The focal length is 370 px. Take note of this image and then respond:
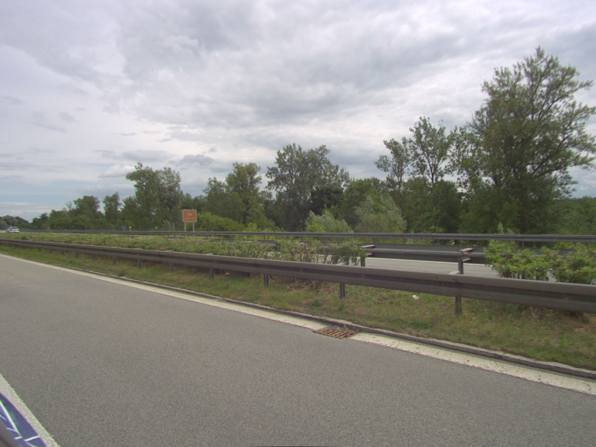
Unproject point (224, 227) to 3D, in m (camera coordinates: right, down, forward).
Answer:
(-7.86, 0.42, 39.61)

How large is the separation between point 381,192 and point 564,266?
63.6m

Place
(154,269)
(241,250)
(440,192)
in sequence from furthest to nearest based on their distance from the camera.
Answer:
1. (440,192)
2. (154,269)
3. (241,250)

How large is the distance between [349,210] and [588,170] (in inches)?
1102

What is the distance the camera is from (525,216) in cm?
4106

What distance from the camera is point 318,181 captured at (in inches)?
2614

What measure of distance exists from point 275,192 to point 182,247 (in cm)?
6178

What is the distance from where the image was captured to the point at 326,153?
239 feet

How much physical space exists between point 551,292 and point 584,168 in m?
45.0

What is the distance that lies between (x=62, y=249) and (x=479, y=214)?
3982 cm

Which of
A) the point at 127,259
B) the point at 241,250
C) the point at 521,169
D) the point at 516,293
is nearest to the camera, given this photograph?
the point at 516,293

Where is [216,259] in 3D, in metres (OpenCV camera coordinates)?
(-1.89, 0.81, 8.58)

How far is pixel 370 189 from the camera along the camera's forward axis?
2000 inches

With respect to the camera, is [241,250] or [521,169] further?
[521,169]

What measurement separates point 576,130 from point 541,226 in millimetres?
9336

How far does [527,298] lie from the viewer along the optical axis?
173 inches

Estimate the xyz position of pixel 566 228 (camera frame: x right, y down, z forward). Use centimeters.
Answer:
(2678, 47, 3716)

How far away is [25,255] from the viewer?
1892 cm

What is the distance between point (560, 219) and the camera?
3775 cm

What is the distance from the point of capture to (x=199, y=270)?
10.3 meters

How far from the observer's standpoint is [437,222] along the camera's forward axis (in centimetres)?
5067

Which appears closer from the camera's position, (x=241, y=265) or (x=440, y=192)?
(x=241, y=265)

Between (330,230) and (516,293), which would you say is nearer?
(516,293)
